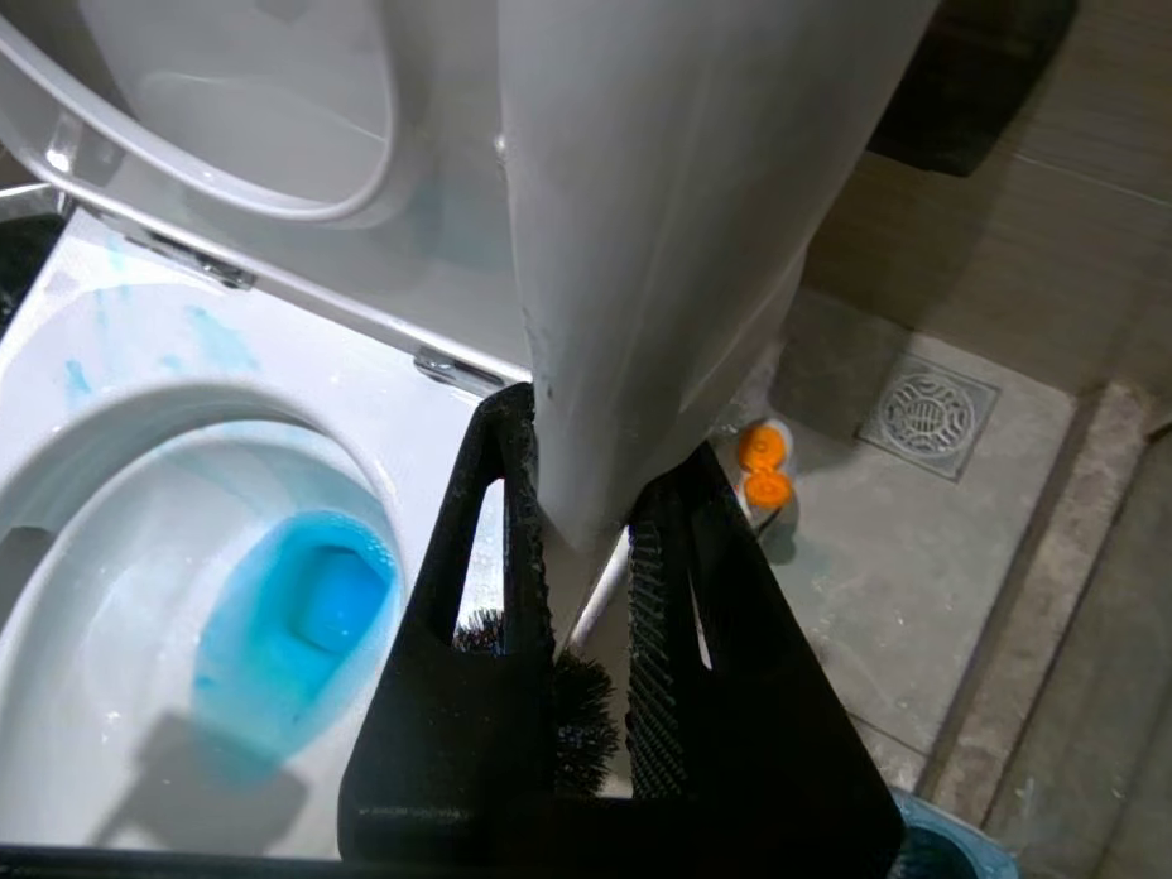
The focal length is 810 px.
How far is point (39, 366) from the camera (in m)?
0.489
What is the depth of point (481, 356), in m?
0.376
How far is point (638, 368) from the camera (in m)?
0.077
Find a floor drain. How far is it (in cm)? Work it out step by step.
Position in the image: (927, 416)
Edges: (883, 390), (978, 435)
Size in pixels = √((978 - 883)² + (435 - 390)²) = 105 px
Actual size ≈ 9.5 cm
Distance from the camera = focal length · actual size / size in pixels = 810 · 9.5 / 105 = 73.3 cm
